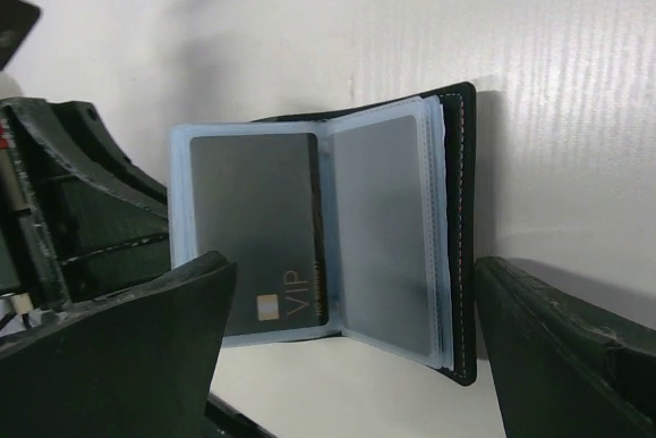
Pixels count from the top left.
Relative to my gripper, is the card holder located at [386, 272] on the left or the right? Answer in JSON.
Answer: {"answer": "right"}
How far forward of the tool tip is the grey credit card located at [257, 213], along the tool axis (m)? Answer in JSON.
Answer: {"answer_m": 0.029}
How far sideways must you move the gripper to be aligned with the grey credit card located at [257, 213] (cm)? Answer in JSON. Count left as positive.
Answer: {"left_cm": 3.8}
